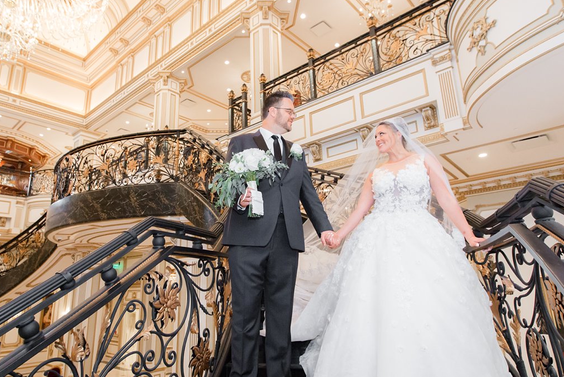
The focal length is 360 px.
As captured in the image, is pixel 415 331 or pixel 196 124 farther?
pixel 196 124

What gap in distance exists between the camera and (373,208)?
8.31 feet

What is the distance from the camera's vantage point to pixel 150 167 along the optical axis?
19.7 feet

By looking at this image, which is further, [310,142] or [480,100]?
[310,142]

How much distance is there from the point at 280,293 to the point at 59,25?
7.90m

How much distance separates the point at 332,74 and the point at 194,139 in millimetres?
3069

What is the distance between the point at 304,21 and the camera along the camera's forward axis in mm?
9606

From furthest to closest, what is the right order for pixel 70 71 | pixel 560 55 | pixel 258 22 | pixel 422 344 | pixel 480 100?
pixel 70 71, pixel 258 22, pixel 480 100, pixel 560 55, pixel 422 344

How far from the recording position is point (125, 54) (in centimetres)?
1291

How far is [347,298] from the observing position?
196cm

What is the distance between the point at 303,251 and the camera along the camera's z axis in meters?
2.06

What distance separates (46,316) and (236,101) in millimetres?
10532

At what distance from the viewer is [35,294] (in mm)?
1407

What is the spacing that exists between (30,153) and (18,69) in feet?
14.4

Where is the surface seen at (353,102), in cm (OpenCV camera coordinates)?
(118, -145, 606)

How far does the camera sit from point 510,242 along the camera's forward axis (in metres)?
1.95

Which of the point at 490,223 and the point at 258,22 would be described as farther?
the point at 258,22

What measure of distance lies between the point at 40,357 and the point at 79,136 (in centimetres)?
811

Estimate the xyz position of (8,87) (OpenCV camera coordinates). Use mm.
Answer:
(-9600, -3557, 12074)

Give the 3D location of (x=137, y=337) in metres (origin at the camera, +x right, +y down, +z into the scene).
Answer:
(-0.77, 0.79, 1.86)

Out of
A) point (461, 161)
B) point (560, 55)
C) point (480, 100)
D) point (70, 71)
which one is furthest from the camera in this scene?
point (70, 71)

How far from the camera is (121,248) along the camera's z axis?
6.52 feet

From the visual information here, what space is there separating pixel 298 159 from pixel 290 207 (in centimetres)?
34
